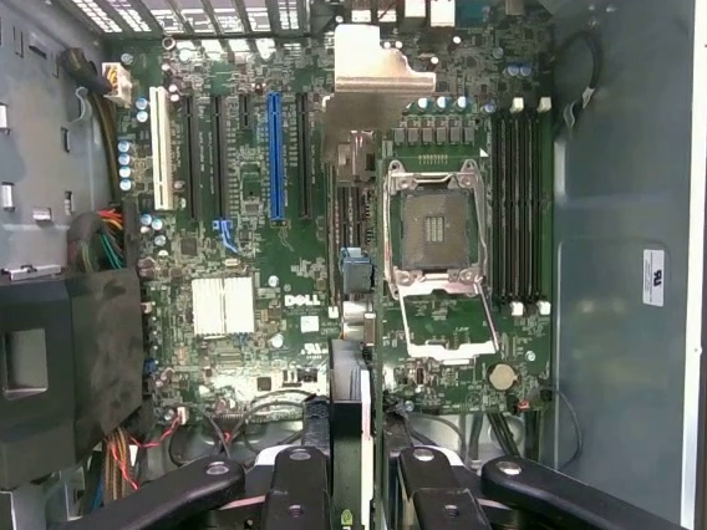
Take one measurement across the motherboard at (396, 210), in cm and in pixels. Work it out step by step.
Physical size ≈ 30.4 cm
Endpoints: (138, 217), (550, 206)
Apparent size = √((550 - 138)² + (217 - 206)²) = 412 px
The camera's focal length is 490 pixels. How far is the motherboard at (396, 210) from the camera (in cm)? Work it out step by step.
Depth = focal length · physical size / apparent size = 490 · 30.4 / 412 = 36.2 cm
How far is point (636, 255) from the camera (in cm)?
27.3
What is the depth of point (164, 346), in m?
0.365
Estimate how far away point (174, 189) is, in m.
0.354
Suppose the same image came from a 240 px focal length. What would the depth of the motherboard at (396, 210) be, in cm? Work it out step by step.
Depth = focal length · physical size / apparent size = 240 · 30.4 / 412 = 17.7 cm
